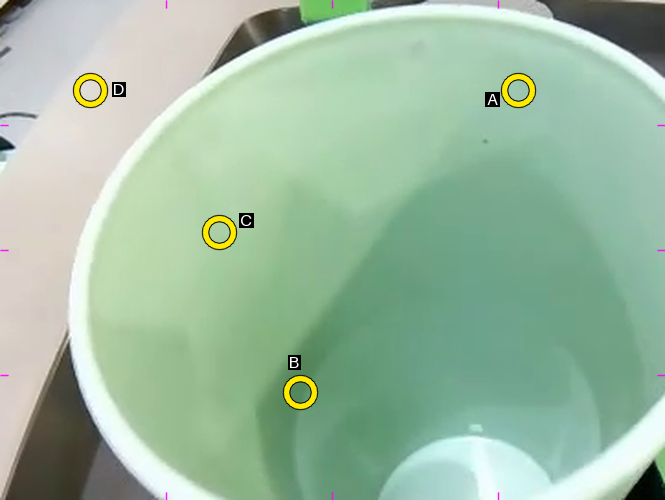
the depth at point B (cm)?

15

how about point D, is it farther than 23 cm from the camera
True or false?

True.

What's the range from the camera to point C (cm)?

12

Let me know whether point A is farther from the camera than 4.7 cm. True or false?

True.

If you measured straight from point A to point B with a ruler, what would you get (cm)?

8

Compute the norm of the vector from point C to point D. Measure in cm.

36

